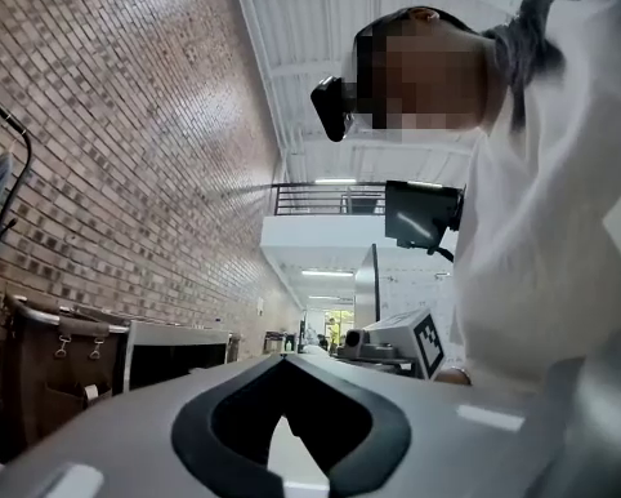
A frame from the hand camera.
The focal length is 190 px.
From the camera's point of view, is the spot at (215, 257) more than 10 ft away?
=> No.
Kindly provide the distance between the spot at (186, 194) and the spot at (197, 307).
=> Roughly 3 ft in a straight line.
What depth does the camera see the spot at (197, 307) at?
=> Around 5 ft.
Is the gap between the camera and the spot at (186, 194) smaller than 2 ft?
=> No.
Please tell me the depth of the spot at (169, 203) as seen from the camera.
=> It's about 4 ft away.
